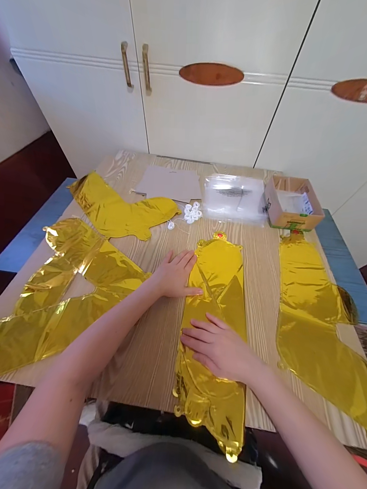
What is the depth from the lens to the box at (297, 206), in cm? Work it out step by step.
Opposite edges: (266, 210), (323, 210)
Physical span across the view ≈ 18.5 cm
Apparent span = 323 − 266 = 57 px
Focal length ≈ 170 px
Distance = focal length × physical span ÷ apparent span = 170 × 18.5 ÷ 57 = 55.2 cm
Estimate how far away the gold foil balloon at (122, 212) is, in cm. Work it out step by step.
Opposite edges: (71, 184), (170, 220)
Physical span across the view ≈ 34.9 cm
Apparent span = √((170 − 71)² + (220 − 184)²) = 105 px
Distance = focal length × physical span ÷ apparent span = 170 × 34.9 ÷ 105 = 56.5 cm
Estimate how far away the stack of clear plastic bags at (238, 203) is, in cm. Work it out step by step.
Opposite edges: (202, 202), (264, 202)
Physical span across the view ≈ 22.2 cm
Apparent span = 264 − 202 = 62 px
Distance = focal length × physical span ÷ apparent span = 170 × 22.2 ÷ 62 = 60.9 cm
